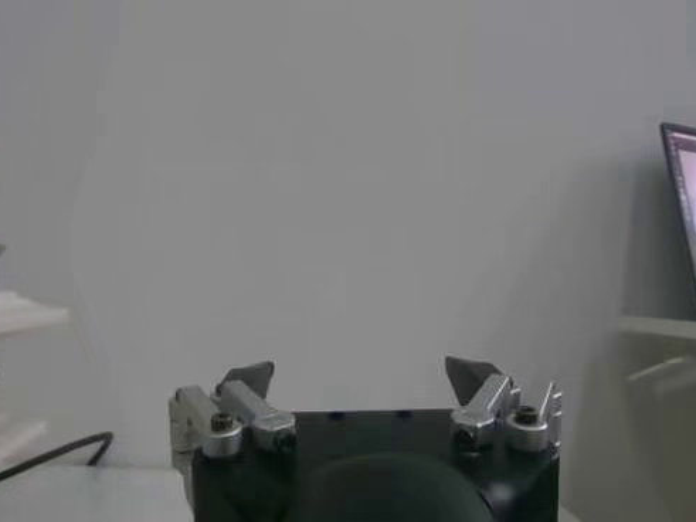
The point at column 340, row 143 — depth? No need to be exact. Approximately 23 in.
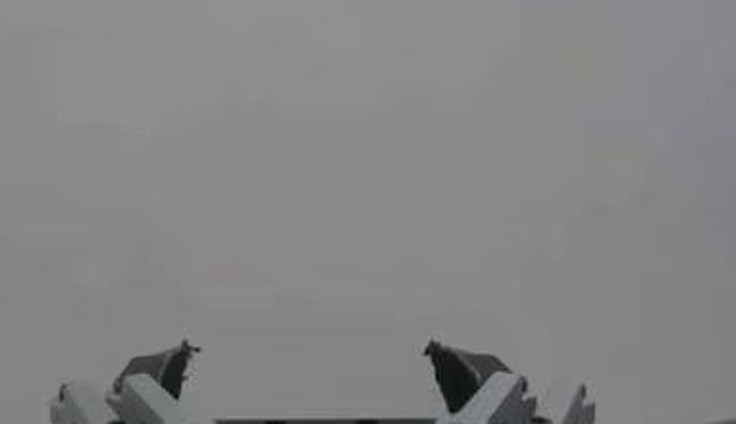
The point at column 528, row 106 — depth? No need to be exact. Approximately 35 in.
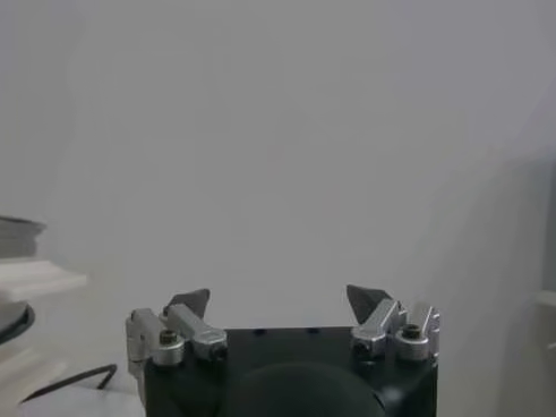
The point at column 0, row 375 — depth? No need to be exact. Approximately 8 in.
